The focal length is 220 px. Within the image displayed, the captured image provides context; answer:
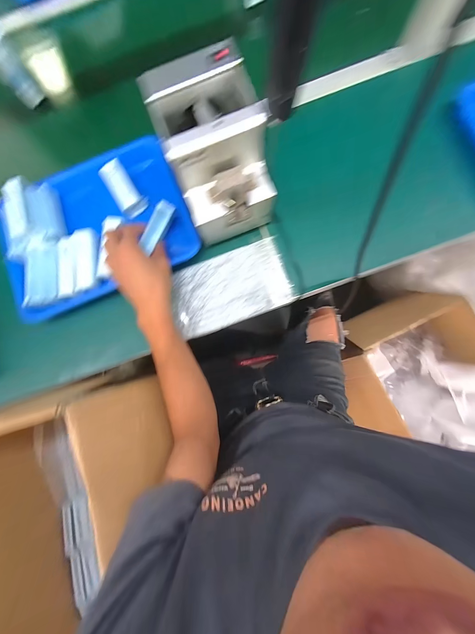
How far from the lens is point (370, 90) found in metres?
0.43

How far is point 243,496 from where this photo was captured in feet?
0.83

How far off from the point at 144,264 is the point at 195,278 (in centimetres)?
9.5

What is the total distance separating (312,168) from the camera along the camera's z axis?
477 millimetres

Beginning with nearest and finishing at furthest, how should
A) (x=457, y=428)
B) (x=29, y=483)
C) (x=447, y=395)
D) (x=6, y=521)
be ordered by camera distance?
1. (x=6, y=521)
2. (x=29, y=483)
3. (x=457, y=428)
4. (x=447, y=395)

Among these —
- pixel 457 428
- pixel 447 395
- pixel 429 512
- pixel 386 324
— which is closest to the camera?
pixel 429 512

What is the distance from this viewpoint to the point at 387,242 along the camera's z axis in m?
0.43

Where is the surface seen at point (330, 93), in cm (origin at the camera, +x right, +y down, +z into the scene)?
(19.2, -46.2, 45.7)

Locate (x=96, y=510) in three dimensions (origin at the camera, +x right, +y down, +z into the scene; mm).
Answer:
(-171, 235, 268)

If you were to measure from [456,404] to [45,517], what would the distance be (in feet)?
3.77

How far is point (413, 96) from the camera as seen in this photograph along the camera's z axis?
0.41 meters

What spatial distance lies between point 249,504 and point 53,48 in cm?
149.8

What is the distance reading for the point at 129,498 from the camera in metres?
0.30

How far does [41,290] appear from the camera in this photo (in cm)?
38.1

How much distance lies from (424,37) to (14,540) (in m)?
1.24

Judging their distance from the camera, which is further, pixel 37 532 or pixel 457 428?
pixel 457 428

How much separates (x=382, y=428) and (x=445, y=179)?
0.61 metres

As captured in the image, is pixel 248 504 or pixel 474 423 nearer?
pixel 248 504

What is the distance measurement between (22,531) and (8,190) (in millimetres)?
684

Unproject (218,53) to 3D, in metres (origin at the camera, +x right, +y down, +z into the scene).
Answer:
(-0.023, -0.321, 0.270)

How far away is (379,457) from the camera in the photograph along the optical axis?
0.818 ft

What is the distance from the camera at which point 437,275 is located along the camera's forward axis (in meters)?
0.66
